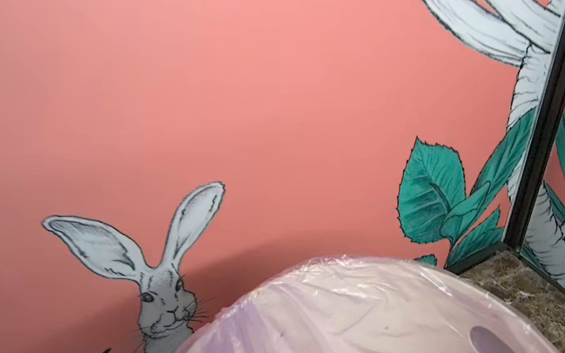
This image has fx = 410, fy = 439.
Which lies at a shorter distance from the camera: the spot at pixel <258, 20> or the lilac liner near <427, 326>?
It looks like the lilac liner near <427, 326> is nearer.
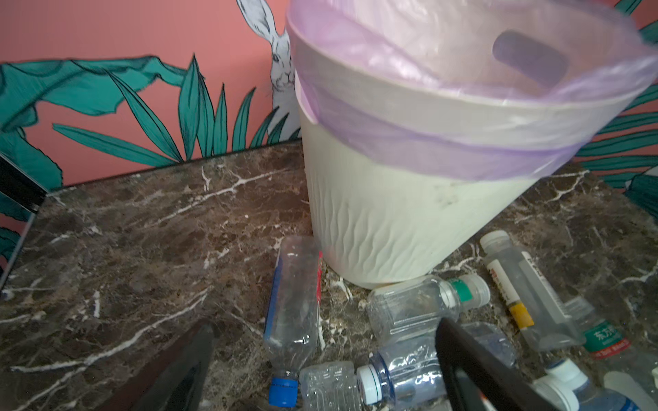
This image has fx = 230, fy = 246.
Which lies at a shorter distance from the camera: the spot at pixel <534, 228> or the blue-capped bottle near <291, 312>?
It looks like the blue-capped bottle near <291, 312> is nearer.
